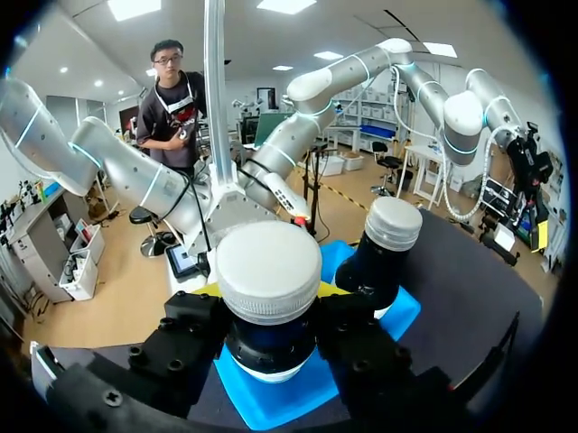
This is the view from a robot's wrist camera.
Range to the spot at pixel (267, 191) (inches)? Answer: 20.4 inches, roughly.
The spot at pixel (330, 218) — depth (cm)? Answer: 180.1 centimetres.
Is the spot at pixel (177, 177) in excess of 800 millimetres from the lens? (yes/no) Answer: no
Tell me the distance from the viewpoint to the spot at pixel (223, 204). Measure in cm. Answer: 43.9 centimetres or so.
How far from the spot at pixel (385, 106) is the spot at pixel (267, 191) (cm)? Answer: That's roughly 433.8 centimetres.
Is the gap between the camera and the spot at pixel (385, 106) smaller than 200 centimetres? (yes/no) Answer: no
